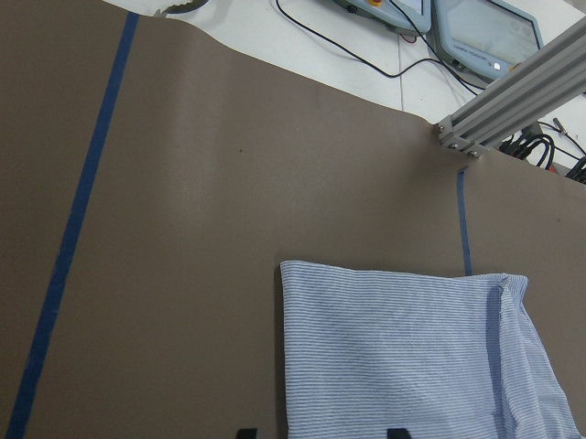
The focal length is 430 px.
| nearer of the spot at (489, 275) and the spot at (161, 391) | the spot at (161, 391) |
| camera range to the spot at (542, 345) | 19.1 inches |
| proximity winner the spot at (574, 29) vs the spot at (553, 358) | the spot at (574, 29) |
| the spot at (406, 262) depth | 17.5 inches |
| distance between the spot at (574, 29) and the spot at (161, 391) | 18.4 inches |
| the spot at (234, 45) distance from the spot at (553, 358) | 22.1 inches |
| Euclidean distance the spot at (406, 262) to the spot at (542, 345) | 7.8 inches |
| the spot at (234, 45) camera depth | 23.0 inches |
